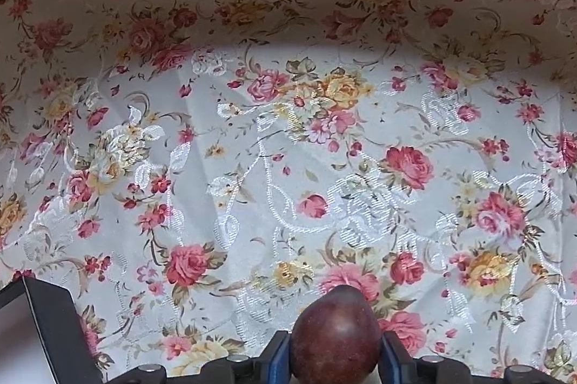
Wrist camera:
Prompt: teleop here, will the brown fruit at (336, 337) fit between the pads at 14 mm open?
Response: No

